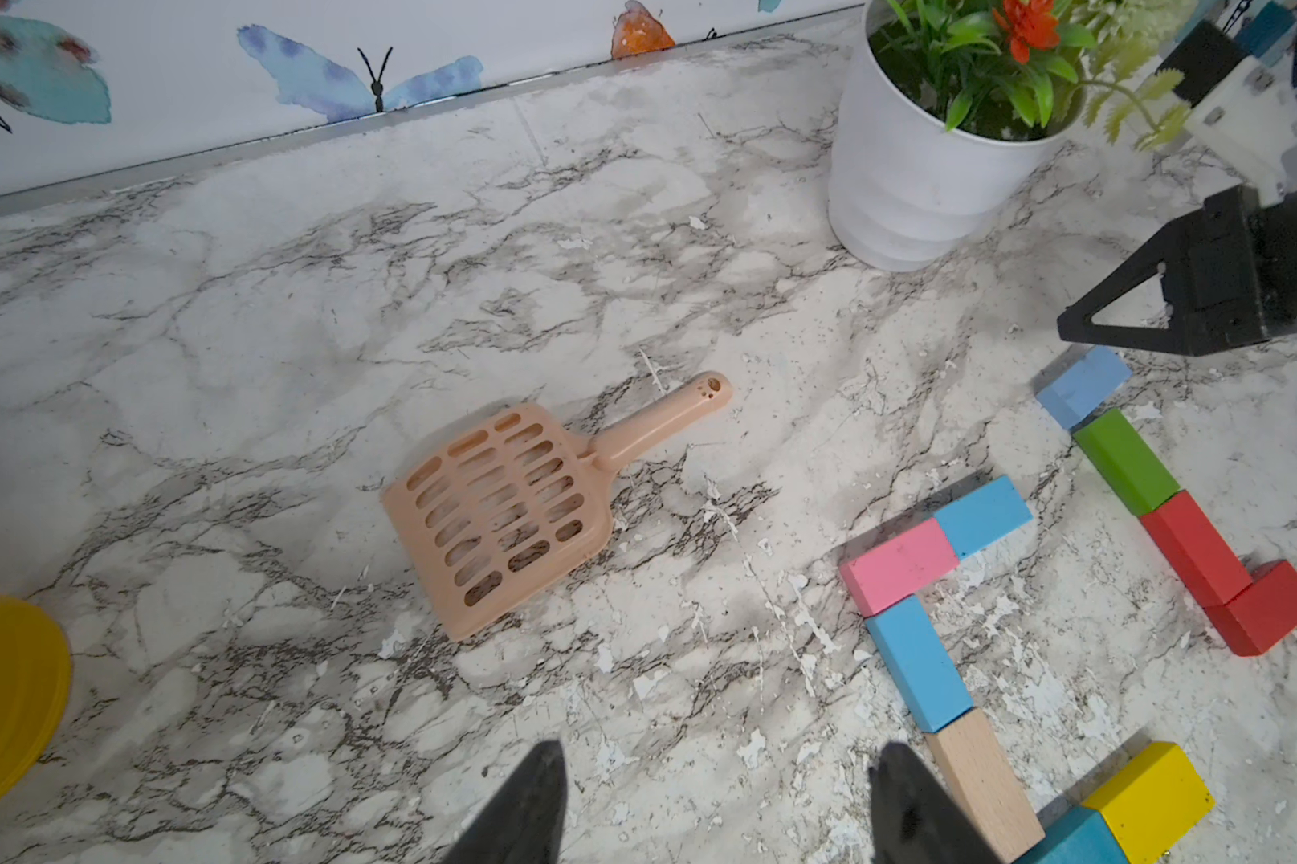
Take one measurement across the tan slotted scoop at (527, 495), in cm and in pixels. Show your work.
Real size: about 19.0 cm
Edges: (414, 566), (722, 375)
Apparent size = sqrt((722 - 414)^2 + (566 - 375)^2) = 362 px
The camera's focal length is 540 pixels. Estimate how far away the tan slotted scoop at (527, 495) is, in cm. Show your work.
Distance from the camera = focal length * real size / apparent size = 540 * 19.0 / 362 = 28.3 cm
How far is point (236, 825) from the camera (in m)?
0.23
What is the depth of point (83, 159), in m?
0.34
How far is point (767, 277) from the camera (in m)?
0.37
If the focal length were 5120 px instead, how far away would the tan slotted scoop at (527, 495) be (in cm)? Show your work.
Distance from the camera = focal length * real size / apparent size = 5120 * 19.0 / 362 = 268.7 cm
